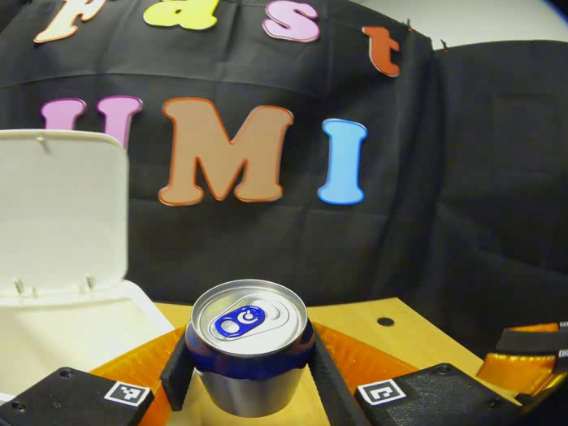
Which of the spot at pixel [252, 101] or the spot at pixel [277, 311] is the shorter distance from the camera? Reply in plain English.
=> The spot at pixel [277, 311] is nearer.
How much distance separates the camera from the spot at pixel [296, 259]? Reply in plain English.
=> Estimated at 765 millimeters.
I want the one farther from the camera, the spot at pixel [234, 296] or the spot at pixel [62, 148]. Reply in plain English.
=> The farther one is the spot at pixel [62, 148].
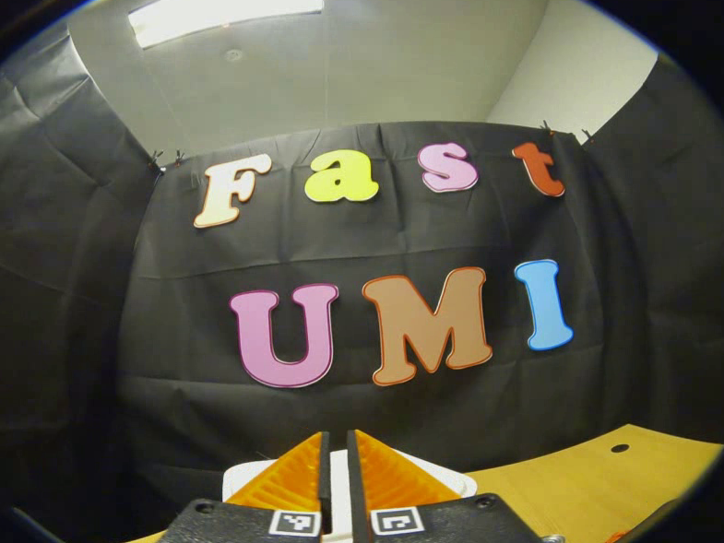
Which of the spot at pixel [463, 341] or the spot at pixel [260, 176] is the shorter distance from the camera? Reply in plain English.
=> The spot at pixel [463, 341] is nearer.
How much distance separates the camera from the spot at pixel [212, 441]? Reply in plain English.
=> Estimated at 616 millimeters.
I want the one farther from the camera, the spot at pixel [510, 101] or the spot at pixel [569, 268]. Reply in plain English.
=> The farther one is the spot at pixel [510, 101].
